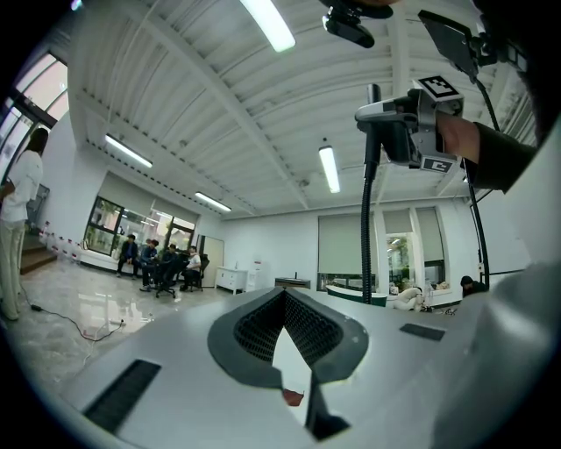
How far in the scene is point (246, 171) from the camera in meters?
2.670

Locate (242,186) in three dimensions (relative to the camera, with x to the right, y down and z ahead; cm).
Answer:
(-104.2, -93.8, 323.4)

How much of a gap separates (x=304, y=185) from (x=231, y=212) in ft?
11.657

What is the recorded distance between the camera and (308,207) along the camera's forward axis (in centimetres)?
367.4

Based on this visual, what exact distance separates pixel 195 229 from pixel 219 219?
109.4 centimetres

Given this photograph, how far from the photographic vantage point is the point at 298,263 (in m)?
3.572

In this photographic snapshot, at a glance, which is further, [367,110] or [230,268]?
[230,268]

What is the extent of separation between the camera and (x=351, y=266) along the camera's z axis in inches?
121.07

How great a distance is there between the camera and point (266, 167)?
2.516 meters

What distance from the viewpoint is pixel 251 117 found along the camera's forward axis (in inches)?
59.24

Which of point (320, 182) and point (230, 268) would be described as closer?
point (320, 182)

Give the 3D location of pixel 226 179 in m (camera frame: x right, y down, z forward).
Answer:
(-1.371, -1.061, 2.981)

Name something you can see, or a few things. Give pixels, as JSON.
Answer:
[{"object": "ribbed white ceiling", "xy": [175, 87]}]

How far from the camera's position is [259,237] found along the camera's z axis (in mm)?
4313

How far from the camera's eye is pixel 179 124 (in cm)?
150.3

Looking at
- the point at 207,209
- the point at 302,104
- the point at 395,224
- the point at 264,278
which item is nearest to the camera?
the point at 302,104

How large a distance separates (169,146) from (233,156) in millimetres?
1342

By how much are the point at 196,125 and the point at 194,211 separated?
3522 millimetres
